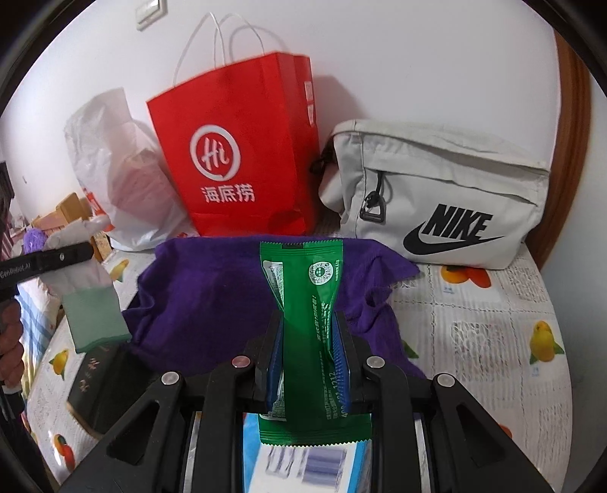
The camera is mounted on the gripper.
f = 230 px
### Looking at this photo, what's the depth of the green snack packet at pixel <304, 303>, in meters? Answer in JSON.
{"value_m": 0.119}

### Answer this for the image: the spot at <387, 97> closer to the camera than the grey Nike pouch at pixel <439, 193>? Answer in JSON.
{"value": false}

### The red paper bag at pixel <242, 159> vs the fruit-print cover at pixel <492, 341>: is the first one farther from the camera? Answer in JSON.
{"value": true}

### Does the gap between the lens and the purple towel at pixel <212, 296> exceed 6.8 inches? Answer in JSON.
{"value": true}

